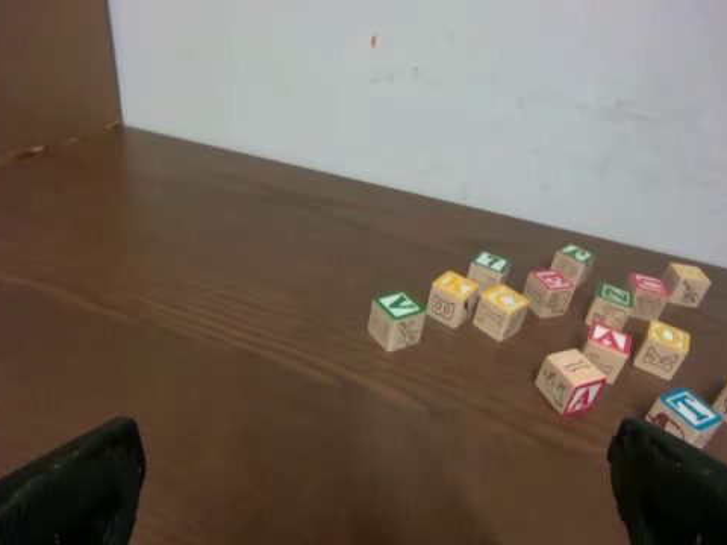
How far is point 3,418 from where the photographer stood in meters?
0.277

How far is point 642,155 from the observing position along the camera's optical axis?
0.530 m

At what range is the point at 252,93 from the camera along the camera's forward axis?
628 mm

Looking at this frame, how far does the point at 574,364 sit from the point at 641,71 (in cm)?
34.4

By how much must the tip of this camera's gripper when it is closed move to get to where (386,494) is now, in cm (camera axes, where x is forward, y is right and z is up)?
(17.2, 1.2, -8.7)

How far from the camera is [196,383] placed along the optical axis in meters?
0.316

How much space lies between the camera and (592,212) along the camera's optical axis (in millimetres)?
575

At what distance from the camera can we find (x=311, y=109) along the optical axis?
2.021ft

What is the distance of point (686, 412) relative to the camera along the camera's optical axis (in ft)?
1.000

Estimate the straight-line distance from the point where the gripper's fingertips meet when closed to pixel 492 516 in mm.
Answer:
207

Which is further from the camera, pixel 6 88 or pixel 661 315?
pixel 6 88

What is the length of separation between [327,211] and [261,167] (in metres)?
0.144

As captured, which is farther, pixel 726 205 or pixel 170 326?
pixel 726 205

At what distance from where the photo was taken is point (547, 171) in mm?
569

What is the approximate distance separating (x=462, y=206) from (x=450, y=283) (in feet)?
0.772

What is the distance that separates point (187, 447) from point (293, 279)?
182 mm

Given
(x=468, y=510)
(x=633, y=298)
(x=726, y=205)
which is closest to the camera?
(x=468, y=510)

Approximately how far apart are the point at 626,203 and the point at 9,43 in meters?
0.700

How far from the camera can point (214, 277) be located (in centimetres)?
41.7

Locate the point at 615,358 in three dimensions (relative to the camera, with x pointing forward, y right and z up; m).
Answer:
(0.352, 0.183, -0.062)

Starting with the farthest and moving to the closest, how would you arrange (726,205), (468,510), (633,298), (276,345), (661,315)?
(726,205)
(661,315)
(633,298)
(276,345)
(468,510)

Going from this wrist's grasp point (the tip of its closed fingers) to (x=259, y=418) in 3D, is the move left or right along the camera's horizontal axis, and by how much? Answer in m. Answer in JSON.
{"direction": "left", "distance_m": 0.064}

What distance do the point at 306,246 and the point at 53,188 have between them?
0.908 feet

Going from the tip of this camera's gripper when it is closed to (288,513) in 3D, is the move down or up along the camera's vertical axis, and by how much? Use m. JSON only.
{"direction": "down", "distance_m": 0.090}

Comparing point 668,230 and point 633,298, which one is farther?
point 668,230

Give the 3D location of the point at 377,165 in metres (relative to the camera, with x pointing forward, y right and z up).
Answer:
(0.626, 0.018, 0.136)

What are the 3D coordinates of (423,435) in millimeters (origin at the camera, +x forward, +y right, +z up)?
(304, 37, -101)
